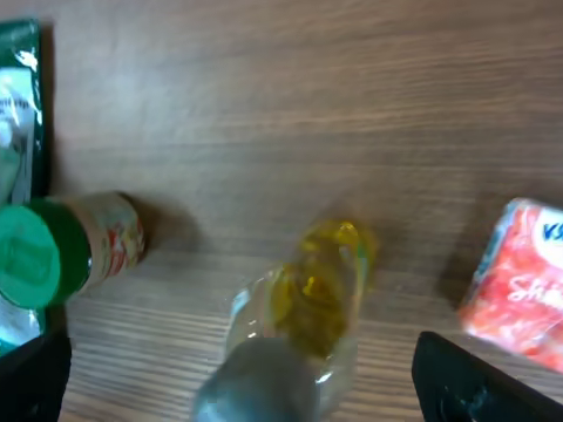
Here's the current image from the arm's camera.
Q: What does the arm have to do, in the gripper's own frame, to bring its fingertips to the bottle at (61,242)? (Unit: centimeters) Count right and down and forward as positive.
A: (-10.4, 3.6, 11.8)
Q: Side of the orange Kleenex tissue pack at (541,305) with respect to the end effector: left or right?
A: right
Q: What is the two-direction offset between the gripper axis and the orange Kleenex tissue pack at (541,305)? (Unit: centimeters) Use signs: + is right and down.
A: (14.4, 4.6)
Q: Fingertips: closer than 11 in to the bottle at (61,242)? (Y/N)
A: Y
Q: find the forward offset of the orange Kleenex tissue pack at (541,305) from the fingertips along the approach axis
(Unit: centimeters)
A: 7.5
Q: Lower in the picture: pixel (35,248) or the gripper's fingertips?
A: the gripper's fingertips
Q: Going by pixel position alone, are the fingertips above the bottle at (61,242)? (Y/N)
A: N
